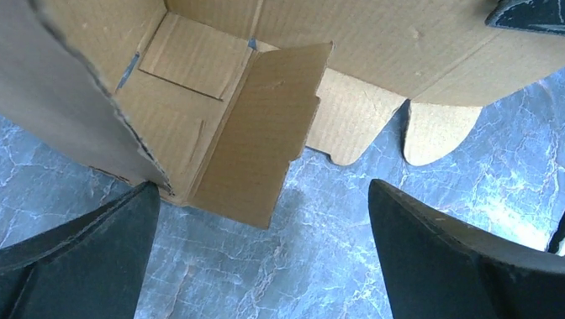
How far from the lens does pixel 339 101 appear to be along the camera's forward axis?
198mm

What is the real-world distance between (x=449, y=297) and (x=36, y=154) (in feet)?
0.564

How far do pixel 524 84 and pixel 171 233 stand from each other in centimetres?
18.5

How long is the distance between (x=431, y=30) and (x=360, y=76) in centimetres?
5.1

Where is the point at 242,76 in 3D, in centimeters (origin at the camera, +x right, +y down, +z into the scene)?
(-2.1, -4.2, 18.3)

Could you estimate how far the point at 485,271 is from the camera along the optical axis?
0.073 metres

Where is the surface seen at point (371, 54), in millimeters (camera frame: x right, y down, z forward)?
(42, -50, 174)

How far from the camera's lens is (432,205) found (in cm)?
21.7

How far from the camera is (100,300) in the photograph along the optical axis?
9.6 cm

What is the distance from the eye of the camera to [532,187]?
0.786 feet

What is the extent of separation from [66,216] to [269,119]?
0.103 metres

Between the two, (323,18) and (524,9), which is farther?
(323,18)

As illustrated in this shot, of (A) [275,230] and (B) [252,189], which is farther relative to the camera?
(A) [275,230]

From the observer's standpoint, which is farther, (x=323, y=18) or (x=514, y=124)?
(x=514, y=124)

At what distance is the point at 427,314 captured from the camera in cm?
9.9

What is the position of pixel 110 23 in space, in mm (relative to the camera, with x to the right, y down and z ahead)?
(-71, -56, 145)

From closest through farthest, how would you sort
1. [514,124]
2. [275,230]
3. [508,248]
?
[508,248] < [275,230] < [514,124]

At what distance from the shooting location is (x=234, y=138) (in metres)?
0.175

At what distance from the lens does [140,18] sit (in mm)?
162

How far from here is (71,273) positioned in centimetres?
8.1

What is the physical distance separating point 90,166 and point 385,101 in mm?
152

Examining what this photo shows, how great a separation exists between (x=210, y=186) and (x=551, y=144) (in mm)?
228

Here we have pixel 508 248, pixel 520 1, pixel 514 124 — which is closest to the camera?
pixel 508 248
